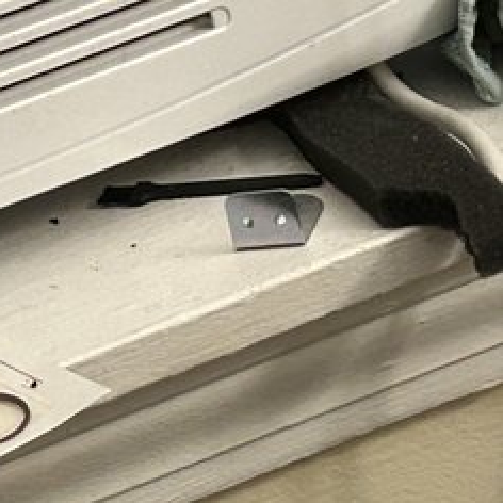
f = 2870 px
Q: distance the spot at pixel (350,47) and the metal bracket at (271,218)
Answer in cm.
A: About 7.1cm.
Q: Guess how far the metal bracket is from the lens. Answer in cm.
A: 101.0cm, roughly.
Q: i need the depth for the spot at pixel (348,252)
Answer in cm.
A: Estimated at 98.4cm.
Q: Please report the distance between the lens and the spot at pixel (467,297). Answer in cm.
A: It's about 102.9cm away.
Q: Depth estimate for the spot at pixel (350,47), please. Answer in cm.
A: Roughly 102.6cm.
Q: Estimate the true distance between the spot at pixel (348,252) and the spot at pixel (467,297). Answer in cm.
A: The distance is about 6.8cm.
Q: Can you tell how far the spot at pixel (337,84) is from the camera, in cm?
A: Somewhere near 105.3cm.
